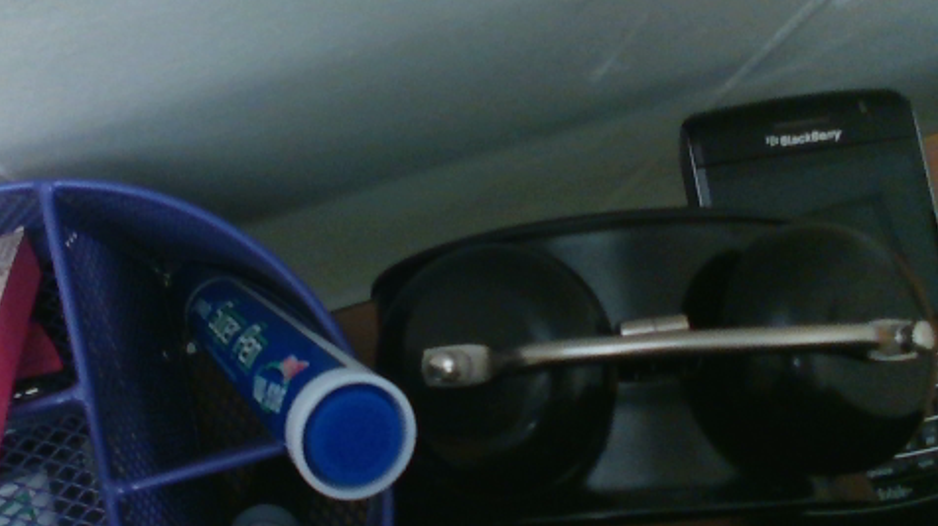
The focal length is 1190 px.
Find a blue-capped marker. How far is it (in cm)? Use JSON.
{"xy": [341, 418], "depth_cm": 16.5}
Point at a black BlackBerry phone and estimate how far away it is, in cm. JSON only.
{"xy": [836, 156], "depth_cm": 30.3}
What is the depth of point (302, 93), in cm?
22.3
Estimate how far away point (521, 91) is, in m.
0.275
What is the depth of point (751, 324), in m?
0.200
